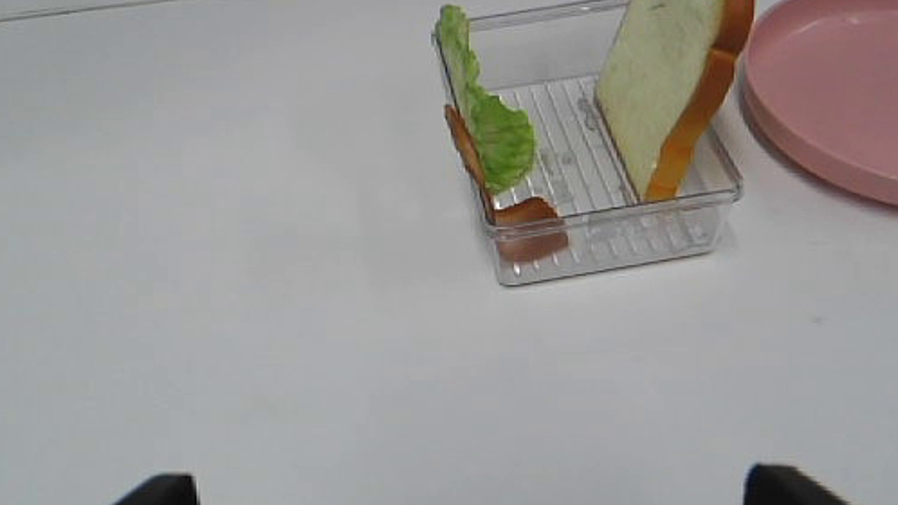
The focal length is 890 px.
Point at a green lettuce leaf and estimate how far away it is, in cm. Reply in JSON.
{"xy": [500, 128], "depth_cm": 54.7}
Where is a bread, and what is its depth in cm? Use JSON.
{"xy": [669, 67], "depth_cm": 47.5}
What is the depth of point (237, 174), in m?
0.545
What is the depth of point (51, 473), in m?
0.413
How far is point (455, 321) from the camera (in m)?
0.462
